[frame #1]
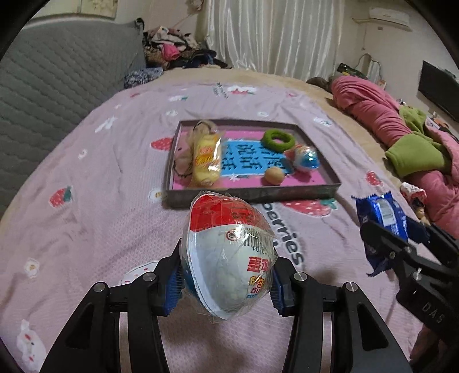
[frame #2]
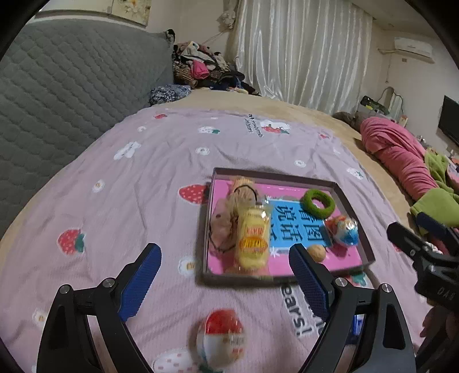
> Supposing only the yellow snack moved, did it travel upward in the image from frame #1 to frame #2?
no
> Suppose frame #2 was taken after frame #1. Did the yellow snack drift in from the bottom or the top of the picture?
the top
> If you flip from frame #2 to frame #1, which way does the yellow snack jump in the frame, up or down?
up
